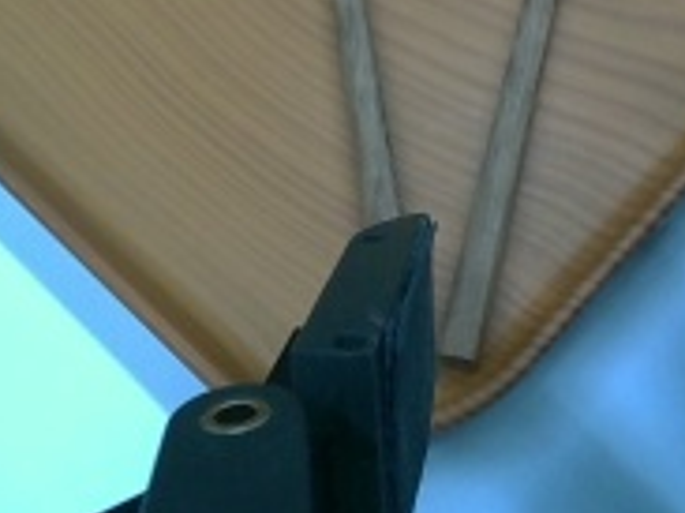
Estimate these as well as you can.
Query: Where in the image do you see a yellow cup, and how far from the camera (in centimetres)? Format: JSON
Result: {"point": null, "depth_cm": null}
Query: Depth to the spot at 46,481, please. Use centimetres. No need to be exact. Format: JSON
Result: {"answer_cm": 14}
